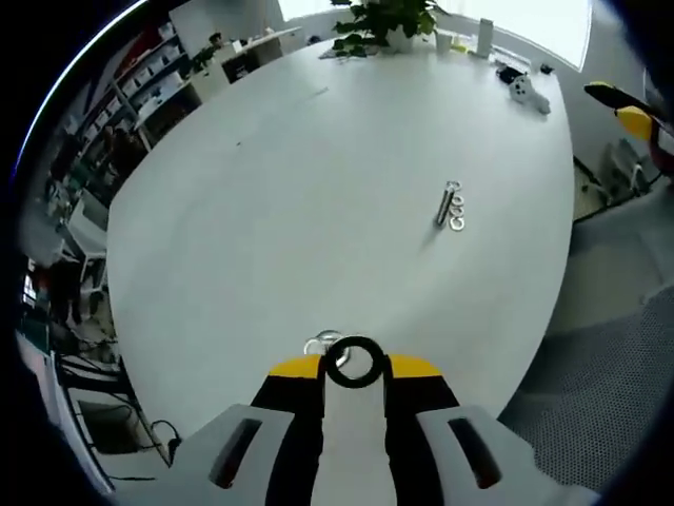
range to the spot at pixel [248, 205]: 11.6 inches
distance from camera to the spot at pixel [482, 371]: 6.9 inches
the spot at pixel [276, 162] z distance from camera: 12.8 inches
